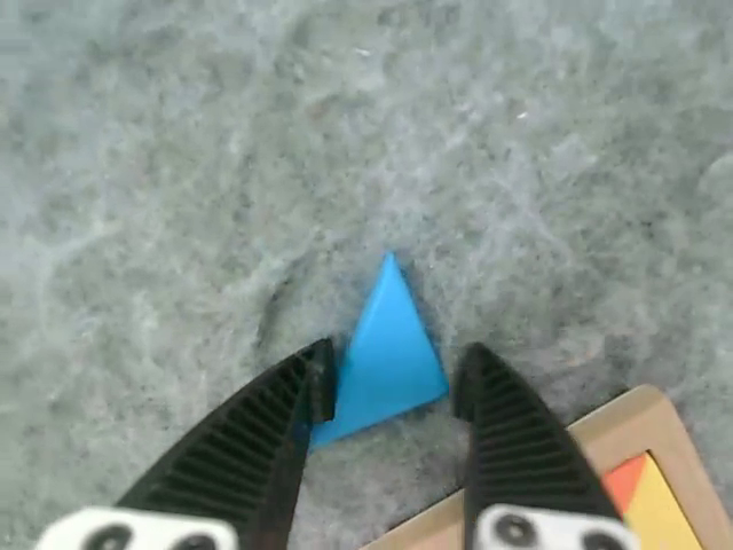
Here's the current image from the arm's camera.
Operator: Given the blue triangle at (387, 344) and the surface at (253, 477), return the one closer to the camera.
Robot: the surface at (253, 477)
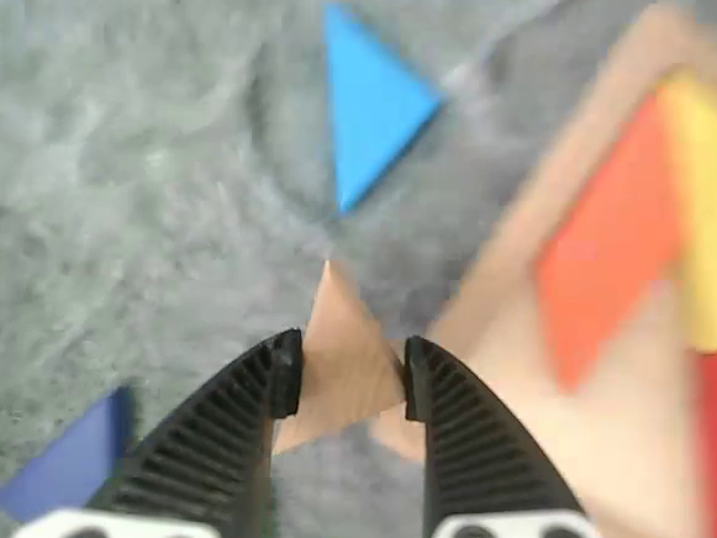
Operator: Given the surface at (84, 206) and the pale triangle at (333, 322), return the one closer to the camera.
Robot: the pale triangle at (333, 322)
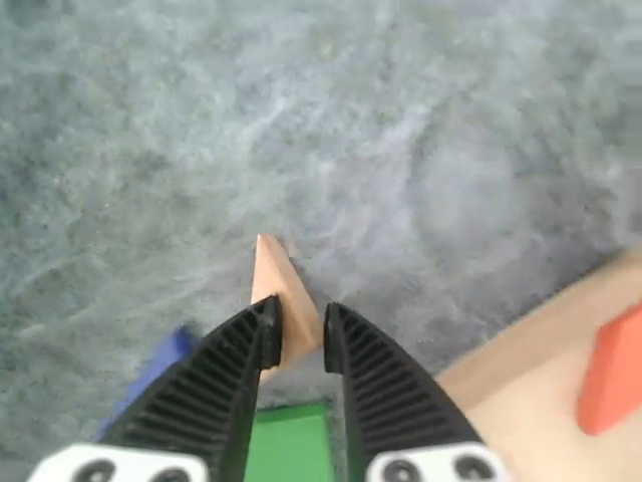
Operator: Given the surface at (516, 416) and the surface at (166, 18), return the one closer to the camera.
Robot: the surface at (166, 18)
